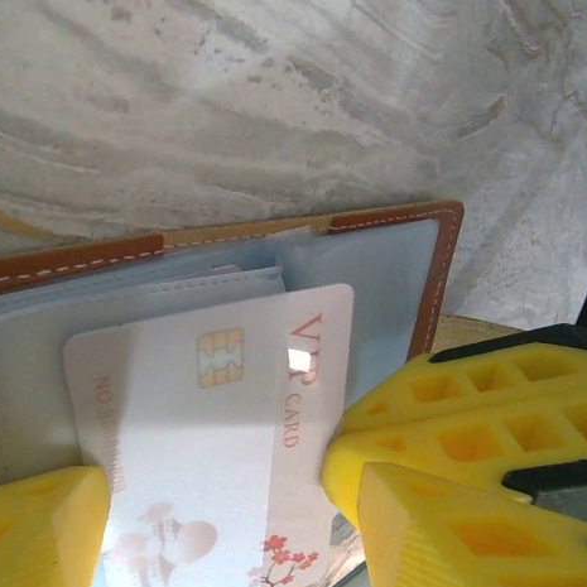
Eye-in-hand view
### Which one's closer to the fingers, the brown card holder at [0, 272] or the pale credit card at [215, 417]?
The pale credit card

